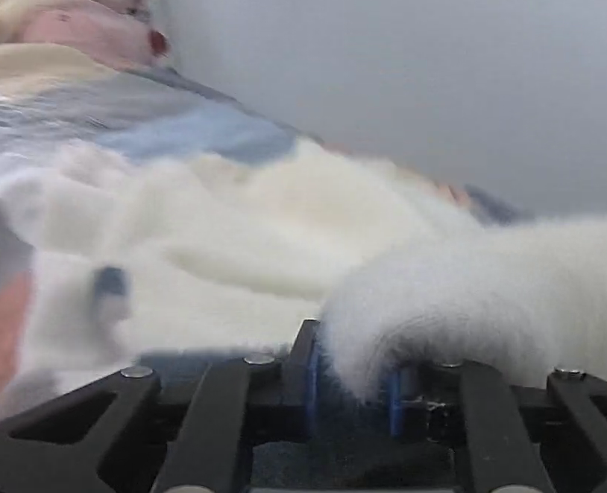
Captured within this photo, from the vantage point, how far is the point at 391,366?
10.8 cm

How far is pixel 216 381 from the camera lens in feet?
0.308

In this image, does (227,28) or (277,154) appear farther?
(227,28)

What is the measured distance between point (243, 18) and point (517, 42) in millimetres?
891

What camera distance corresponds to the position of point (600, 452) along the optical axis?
65 millimetres

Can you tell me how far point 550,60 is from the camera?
149.4 cm

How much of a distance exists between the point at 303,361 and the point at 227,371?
1.7 centimetres

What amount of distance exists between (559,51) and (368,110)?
2.053ft

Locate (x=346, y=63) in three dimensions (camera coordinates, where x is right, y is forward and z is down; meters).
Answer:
(0.129, 1.703, -0.572)

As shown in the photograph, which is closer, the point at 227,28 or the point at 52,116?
the point at 52,116

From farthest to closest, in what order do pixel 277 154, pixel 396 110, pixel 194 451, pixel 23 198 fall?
1. pixel 396 110
2. pixel 277 154
3. pixel 23 198
4. pixel 194 451

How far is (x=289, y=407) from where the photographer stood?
0.306 feet

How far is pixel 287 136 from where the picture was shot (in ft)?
2.571

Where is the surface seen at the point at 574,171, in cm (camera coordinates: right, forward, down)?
(82.4, 157.3, -22.3)

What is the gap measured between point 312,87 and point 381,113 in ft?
0.783

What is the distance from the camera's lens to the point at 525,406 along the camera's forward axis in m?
0.089

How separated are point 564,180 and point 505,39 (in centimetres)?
47.2

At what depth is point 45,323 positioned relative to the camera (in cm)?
28.2

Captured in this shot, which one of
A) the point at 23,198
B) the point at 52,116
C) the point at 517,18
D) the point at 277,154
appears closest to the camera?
the point at 23,198

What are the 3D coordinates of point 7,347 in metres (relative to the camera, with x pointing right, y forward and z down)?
(-0.157, 0.265, 0.055)

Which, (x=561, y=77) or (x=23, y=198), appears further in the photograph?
(x=561, y=77)

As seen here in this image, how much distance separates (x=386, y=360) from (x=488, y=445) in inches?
1.51

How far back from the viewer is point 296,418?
9.4 centimetres
